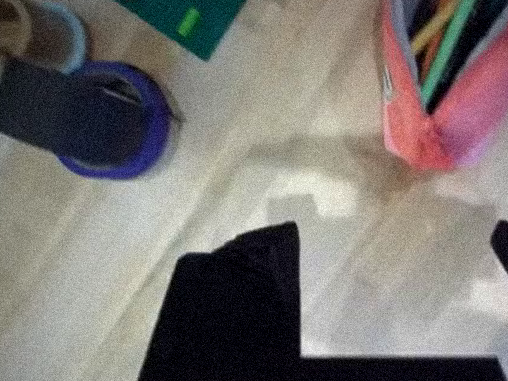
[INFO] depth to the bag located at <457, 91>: 10.5 inches
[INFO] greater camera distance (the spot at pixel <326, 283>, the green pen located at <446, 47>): The spot at pixel <326, 283>
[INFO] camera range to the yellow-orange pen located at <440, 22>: 12.3 inches
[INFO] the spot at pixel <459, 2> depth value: 12.1 inches
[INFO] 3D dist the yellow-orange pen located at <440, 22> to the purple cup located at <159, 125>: 9.0 inches
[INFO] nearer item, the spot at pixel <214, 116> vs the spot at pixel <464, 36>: The spot at pixel <464, 36>
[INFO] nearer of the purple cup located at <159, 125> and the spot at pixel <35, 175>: The purple cup located at <159, 125>
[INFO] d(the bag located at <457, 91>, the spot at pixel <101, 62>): 10.6 inches
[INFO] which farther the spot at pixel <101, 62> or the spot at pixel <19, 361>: The spot at pixel <19, 361>
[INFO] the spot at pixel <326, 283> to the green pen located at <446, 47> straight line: 8.3 inches
